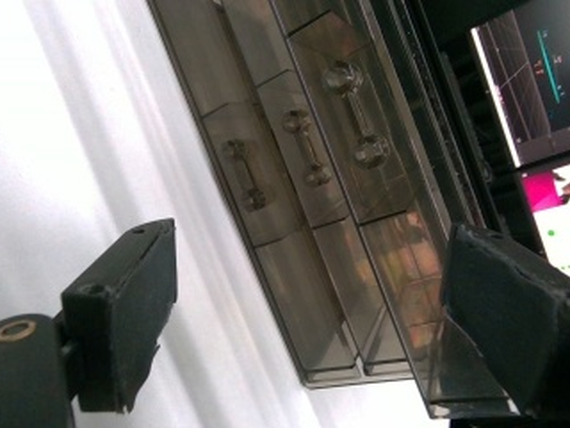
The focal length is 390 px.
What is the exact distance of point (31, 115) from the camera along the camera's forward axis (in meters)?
0.123

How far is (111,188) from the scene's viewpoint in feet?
0.464

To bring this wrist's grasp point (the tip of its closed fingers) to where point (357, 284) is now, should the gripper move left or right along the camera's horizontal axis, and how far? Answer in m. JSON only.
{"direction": "right", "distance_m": 0.029}

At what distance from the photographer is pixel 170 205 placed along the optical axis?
16.4 centimetres

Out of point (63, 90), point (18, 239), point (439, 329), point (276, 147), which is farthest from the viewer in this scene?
point (276, 147)

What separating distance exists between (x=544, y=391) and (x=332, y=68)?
0.133 meters

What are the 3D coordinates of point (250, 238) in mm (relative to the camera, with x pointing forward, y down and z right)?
(198, 12, -18)

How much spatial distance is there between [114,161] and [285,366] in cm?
13.1

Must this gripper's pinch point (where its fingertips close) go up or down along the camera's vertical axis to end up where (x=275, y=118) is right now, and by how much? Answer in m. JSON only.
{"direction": "up", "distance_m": 0.050}

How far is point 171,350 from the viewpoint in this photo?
0.470 ft

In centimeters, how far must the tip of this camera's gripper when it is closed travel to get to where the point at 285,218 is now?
7.6

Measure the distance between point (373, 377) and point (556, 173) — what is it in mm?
1449

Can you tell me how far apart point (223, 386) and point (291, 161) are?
102 mm

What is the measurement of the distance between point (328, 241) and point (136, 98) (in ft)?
0.352

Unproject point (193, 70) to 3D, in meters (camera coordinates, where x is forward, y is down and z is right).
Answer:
(0.190, -0.071, -0.046)

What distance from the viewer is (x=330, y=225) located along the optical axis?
0.181 metres

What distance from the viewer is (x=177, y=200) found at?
169 millimetres

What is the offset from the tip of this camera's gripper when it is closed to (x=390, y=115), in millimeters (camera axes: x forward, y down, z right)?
(45, -46, 38)

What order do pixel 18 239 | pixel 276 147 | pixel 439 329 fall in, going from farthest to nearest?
1. pixel 276 147
2. pixel 439 329
3. pixel 18 239

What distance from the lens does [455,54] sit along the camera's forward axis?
4.432ft

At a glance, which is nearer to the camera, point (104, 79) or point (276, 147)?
point (104, 79)

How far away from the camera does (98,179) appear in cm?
13.8

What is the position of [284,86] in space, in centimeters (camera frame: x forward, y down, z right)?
(17.4, -5.7, -0.1)

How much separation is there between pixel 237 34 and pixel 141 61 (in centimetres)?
4.6

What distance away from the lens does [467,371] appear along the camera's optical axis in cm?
14.2

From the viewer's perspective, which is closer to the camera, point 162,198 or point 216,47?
point 162,198

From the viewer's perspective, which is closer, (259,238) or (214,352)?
(214,352)
